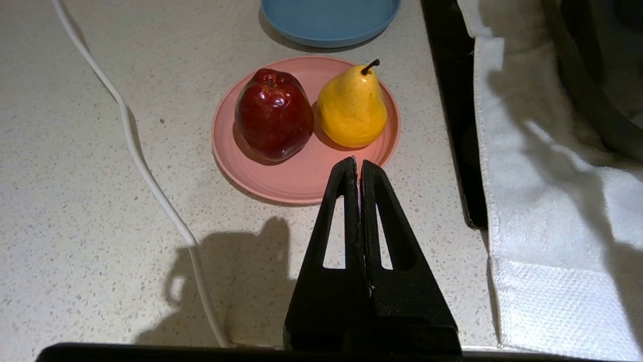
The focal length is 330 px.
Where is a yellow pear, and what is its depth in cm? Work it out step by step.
Location: (351, 107)
Endpoints: (345, 72), (358, 148)
Size in pixels = √((358 - 345)² + (148 - 72)²) = 77 px
Physical size ≈ 7.4 cm
Depth = focal length × physical size / size in pixels = 330 × 7.4 / 77 = 31.7 cm
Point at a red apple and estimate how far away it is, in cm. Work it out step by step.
Location: (274, 115)
Endpoints: (255, 72), (289, 157)
Size in pixels = √((289 - 255)² + (157 - 72)²) = 92 px
Physical size ≈ 8.2 cm
Depth = focal length × physical size / size in pixels = 330 × 8.2 / 92 = 29.4 cm
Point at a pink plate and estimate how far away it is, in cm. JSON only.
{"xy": [301, 176], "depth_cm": 33.2}
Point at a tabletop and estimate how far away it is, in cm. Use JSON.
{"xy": [91, 211], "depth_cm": 32.4}
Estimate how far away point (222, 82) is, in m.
0.405
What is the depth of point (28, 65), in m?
0.440
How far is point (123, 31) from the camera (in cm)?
46.4
